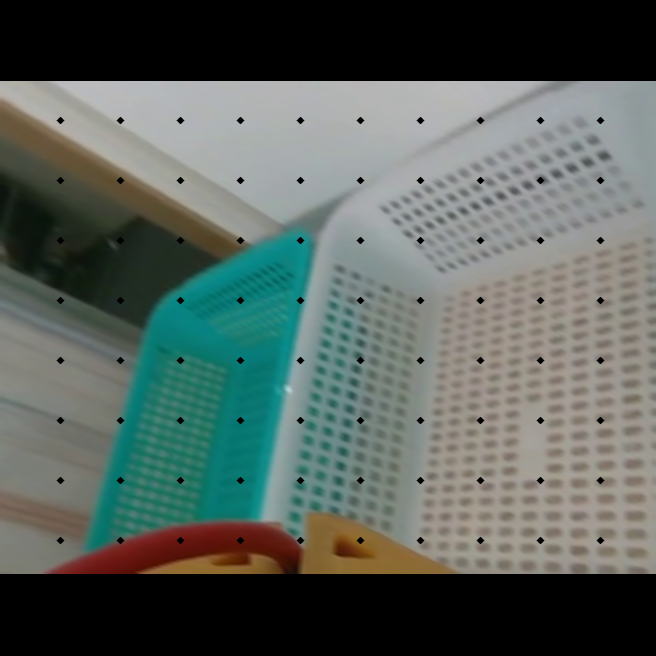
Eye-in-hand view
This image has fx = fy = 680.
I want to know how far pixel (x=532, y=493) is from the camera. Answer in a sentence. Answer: Looking through the camera, pixel (x=532, y=493) is about 422 millimeters away.
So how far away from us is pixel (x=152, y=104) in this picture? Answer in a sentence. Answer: The image puts pixel (x=152, y=104) at a depth of 596 millimeters.
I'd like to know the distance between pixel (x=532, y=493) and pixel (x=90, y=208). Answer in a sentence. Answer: Taking depth into account, pixel (x=532, y=493) and pixel (x=90, y=208) are 3628 millimeters apart.
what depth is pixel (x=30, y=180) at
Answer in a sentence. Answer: The camera is separated from pixel (x=30, y=180) by 3456 millimeters.
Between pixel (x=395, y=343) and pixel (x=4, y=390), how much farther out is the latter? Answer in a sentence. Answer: The front-to-back separation from pixel (x=395, y=343) back to pixel (x=4, y=390) is 293 millimeters.
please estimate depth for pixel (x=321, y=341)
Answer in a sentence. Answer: Pixel (x=321, y=341) appears at a camera distance of 497 millimeters.
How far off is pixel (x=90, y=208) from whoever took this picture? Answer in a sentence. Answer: Pixel (x=90, y=208) sits 3664 millimeters from the camera.
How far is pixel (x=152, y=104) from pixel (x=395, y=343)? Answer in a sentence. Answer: The distance from pixel (x=152, y=104) to pixel (x=395, y=343) is 306 millimeters.
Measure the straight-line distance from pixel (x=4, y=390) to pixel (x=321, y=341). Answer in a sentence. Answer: The vector from pixel (x=4, y=390) to pixel (x=321, y=341) has a length of 516 millimeters.
